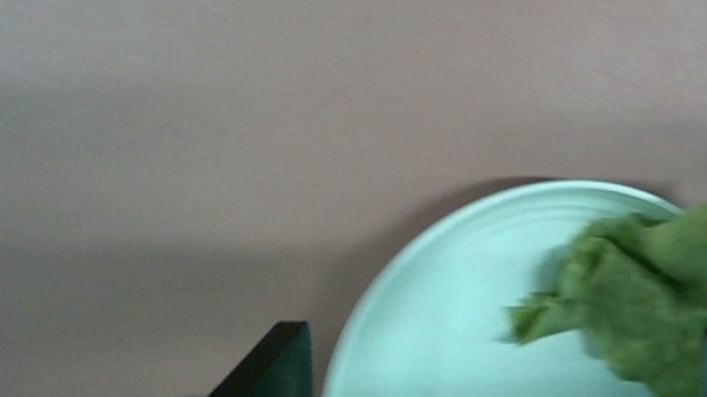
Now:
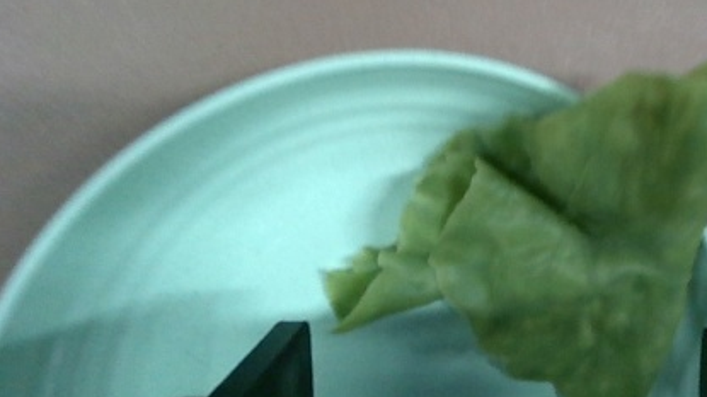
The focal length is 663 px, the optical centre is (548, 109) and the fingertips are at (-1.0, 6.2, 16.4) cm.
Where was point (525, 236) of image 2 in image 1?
[636, 291]
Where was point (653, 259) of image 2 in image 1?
out of view
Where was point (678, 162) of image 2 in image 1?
out of view
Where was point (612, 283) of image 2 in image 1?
[689, 322]
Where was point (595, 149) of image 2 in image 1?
[683, 243]
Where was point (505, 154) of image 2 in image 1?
[621, 236]
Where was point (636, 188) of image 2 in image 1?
out of view
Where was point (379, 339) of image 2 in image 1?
[539, 350]
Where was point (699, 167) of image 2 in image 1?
out of view
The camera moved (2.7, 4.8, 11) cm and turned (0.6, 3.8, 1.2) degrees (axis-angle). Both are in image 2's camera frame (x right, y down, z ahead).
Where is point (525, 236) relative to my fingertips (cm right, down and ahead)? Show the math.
In image 1: (636, 291)
Lens distortion: small
With the camera's turn undone = (636, 291) rotated by (-0.6, -3.8, -1.2) degrees = (596, 296)
Shift in x = 596 - 525 = 71 px
Pixels from centre = 596 - 548 = 48 px
Depth = (focal length * move right - pixels from centre * move ahead) / shift = (663 * 2.7 - 48 * 11) / 71 = (1790.1 - 528) / 71 = 1262.1 / 71 = 17.8 cm
Right of the camera = (x - centre x) * depth / focal length = (525 - 548) * 17.8 / 663 = -0.6 cm
Down from the camera = (y - centre y) * depth / focal length = (236 - 109) * 17.8 / 663 = 3.4 cm
Offset = (right, down, depth) - fingertips = (-0.6, 3.4, 17.8) - (-1.0, 6.2, 16.4) = (0.4, -2.8, 1.4) cm
Would the fingertips close on that exact spot? no
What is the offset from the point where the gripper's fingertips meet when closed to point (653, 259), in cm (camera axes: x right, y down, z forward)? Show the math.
In image 1: out of view, so can't triangulate
Estimated depth ≈ 18.0 cm
Right of the camera = (x - centre x) * depth / focal length = (653 - 548) * 18.0 / 663 = 2.9 cm
Down from the camera = (y - centre y) * depth / focal length = (259 - 109) * 18.0 / 663 = 4.1 cm
Offset = (right, down, depth) - fingertips = (2.9, 4.1, 18.0) - (-1.0, 6.2, 16.4) = (3.9, -2.1, 1.6) cm
Would the fingertips close on that exact spot? no
